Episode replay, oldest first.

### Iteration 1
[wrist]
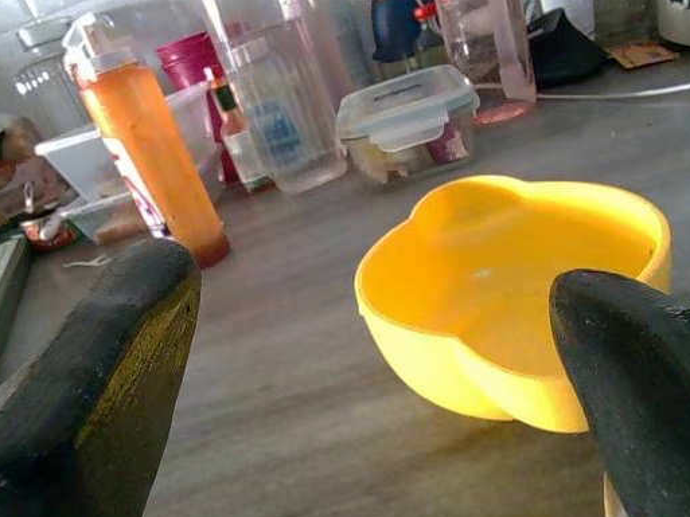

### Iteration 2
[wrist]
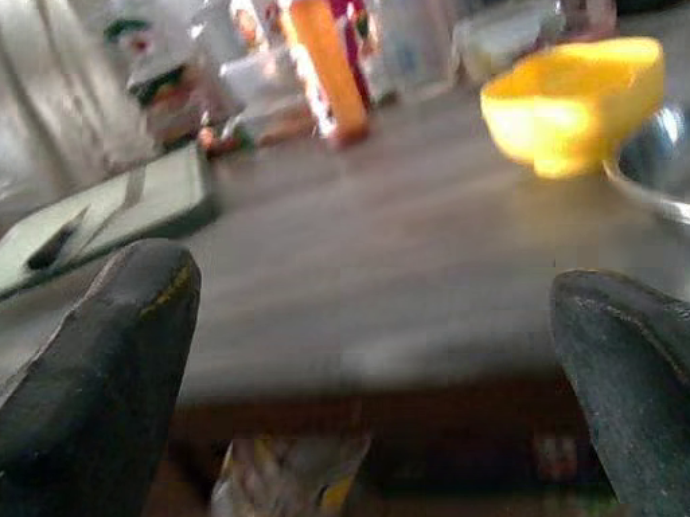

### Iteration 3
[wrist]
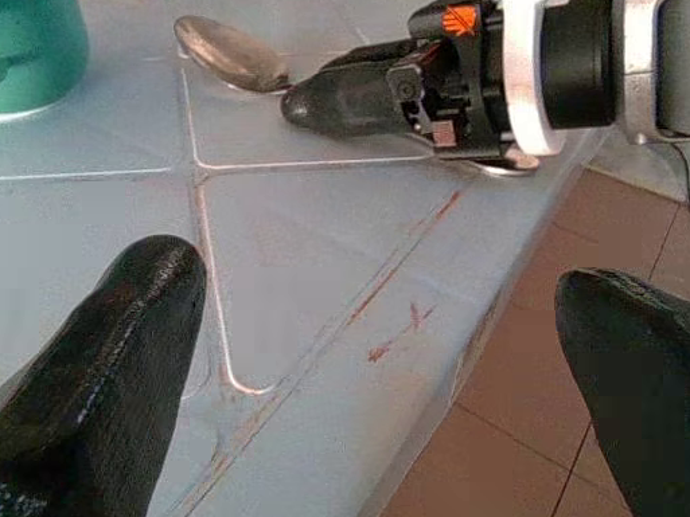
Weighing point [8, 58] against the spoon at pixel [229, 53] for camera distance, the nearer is point [8, 58].
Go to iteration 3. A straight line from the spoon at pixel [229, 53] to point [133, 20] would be 0.113 m long.
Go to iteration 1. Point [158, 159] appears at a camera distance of 0.374 m.
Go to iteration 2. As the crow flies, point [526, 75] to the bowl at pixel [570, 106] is 0.117 m.
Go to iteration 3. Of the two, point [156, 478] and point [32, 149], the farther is point [32, 149].
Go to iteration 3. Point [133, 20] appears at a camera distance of 0.334 m.
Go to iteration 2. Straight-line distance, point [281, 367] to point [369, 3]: 0.492 m.
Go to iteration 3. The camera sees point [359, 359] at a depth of 0.159 m.
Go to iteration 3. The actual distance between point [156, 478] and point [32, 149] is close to 0.200 m.
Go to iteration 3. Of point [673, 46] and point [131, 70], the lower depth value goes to point [673, 46].
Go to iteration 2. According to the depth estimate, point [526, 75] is 0.380 m from the camera.
